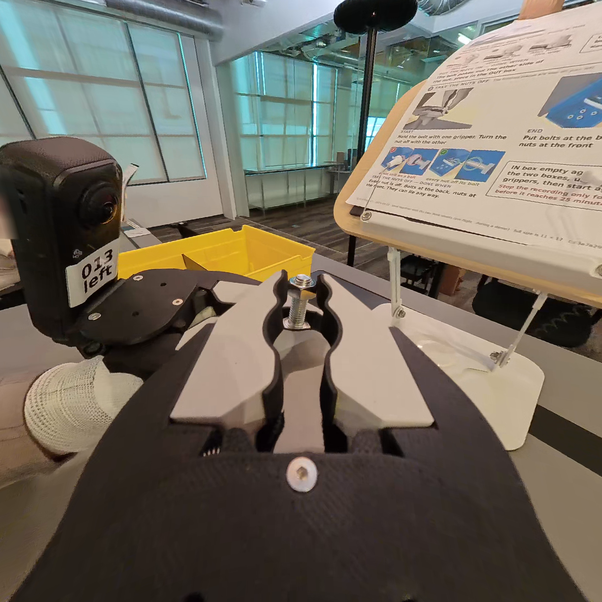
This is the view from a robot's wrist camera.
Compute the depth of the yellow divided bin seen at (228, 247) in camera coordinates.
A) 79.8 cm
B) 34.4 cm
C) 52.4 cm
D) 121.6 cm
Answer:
C
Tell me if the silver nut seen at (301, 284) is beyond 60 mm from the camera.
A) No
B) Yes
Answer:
B
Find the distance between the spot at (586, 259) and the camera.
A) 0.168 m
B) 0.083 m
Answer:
A
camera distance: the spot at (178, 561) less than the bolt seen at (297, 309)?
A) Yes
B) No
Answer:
A
